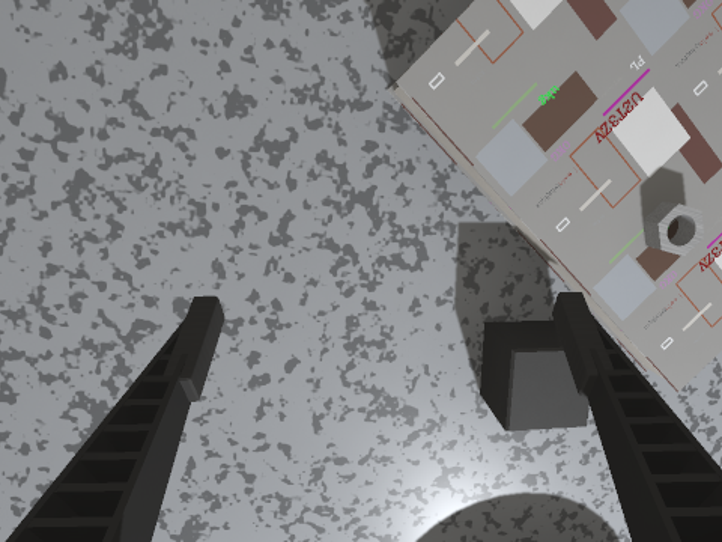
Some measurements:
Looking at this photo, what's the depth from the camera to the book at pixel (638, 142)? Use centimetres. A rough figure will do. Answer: 20 centimetres
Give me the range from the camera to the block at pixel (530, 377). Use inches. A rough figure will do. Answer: 8 inches
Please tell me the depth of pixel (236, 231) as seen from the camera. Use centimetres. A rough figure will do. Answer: 22 centimetres
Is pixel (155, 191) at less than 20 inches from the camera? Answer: yes
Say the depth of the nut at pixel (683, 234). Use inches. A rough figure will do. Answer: 8 inches
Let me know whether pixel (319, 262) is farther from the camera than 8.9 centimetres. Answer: yes
